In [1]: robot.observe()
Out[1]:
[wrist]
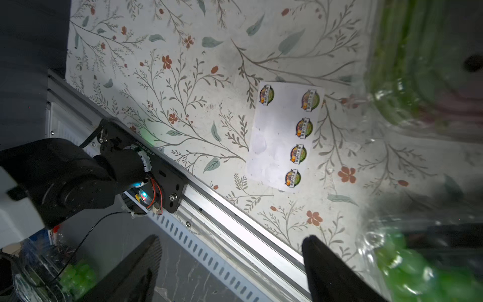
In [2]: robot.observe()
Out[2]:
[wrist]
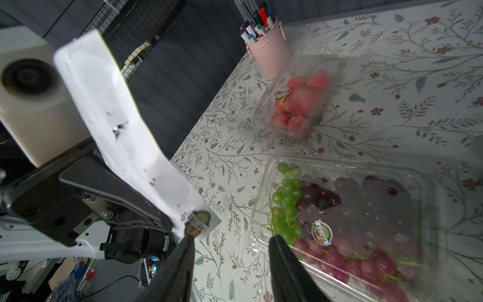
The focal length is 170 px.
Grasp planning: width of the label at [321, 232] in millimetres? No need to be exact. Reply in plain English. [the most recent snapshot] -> The label at [321, 232] is roughly 21 millimetres across.
